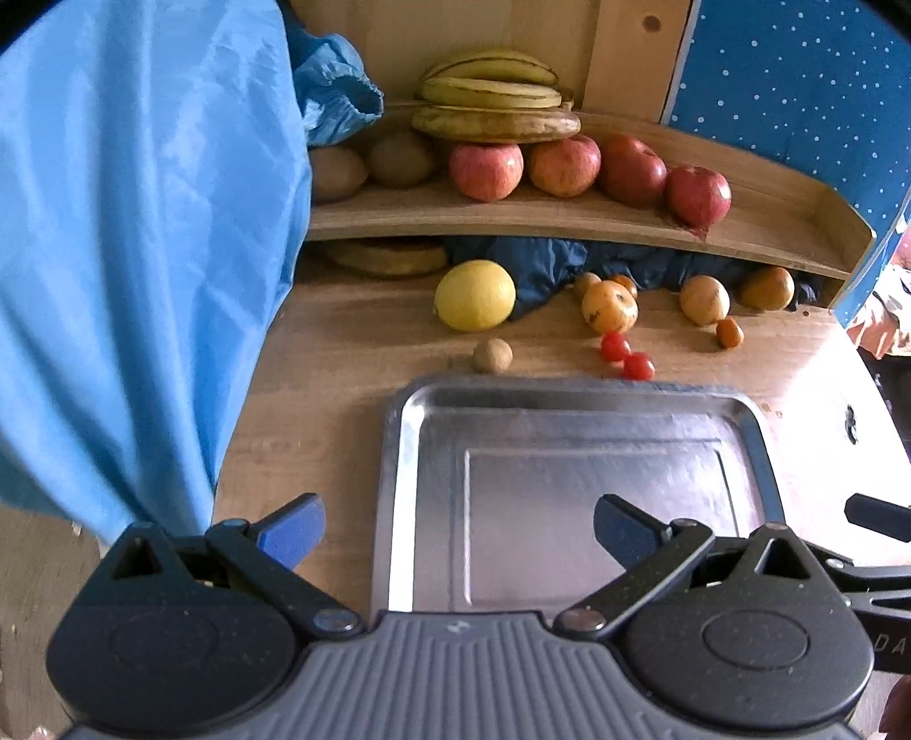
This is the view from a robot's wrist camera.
[request] Reading the image from right to left, which do you come to first, the red cherry tomato at (637, 366) or the small brown round fruit at (491, 358)?
[reply] The red cherry tomato.
[request] Seen from the camera, is the motion left or right when the hand shifts sideways from where the red cherry tomato at (637, 366) is to where the small brown round fruit at (491, 358) is?
[reply] Left.
